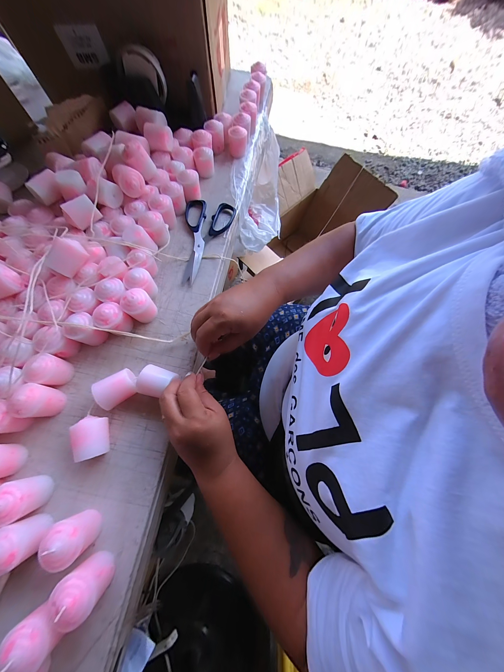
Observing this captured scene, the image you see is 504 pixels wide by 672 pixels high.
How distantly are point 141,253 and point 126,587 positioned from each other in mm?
403

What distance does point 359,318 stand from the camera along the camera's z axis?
18.6 cm

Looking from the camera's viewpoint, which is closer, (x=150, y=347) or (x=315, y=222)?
(x=150, y=347)

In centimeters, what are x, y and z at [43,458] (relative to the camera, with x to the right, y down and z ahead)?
(-25.6, 15.0, 27.3)

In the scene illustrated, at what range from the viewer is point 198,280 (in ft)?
1.210

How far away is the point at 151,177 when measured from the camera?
38.0 cm

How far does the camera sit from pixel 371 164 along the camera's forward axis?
1.693m

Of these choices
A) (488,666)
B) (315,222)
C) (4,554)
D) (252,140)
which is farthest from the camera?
(315,222)

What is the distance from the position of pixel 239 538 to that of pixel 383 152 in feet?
8.012

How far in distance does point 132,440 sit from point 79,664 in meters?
0.196

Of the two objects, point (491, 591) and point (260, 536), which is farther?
point (260, 536)

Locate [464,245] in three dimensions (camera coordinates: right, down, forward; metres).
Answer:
(0.150, -0.063, 0.156)

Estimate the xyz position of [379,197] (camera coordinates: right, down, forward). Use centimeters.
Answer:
(45.7, -49.7, 79.8)

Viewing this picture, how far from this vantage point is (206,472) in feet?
0.835

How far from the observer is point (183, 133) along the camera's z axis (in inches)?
16.86

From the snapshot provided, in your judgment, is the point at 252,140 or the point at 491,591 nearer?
the point at 491,591

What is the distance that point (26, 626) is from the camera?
193 mm

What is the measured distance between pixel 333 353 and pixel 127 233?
339mm

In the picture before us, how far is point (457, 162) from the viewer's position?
1.659m

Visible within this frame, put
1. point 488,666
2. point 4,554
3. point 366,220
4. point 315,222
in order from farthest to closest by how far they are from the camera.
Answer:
point 315,222, point 366,220, point 4,554, point 488,666

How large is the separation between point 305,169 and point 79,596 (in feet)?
3.568

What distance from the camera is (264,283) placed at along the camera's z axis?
276 millimetres

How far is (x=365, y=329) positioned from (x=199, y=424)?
7.42 inches
